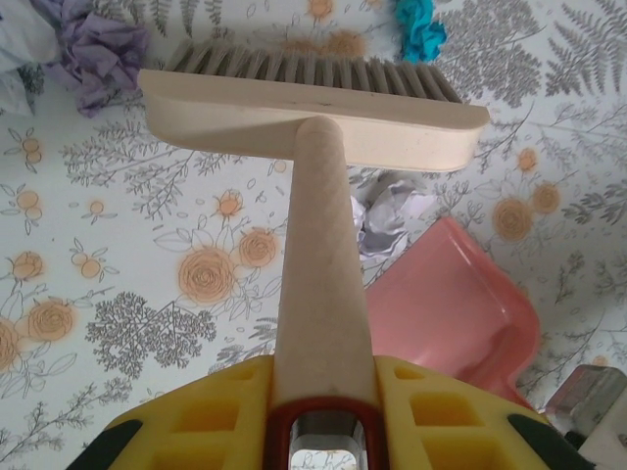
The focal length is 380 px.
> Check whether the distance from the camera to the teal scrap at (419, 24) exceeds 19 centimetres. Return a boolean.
True
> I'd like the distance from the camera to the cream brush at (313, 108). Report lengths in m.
It's 0.154 metres away.
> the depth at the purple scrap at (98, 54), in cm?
Close to 24.5 centimetres.
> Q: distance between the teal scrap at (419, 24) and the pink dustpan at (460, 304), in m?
roughly 0.223 metres
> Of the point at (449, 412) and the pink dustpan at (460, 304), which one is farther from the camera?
The pink dustpan at (460, 304) is more distant.
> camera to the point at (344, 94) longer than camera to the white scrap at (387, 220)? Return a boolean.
False
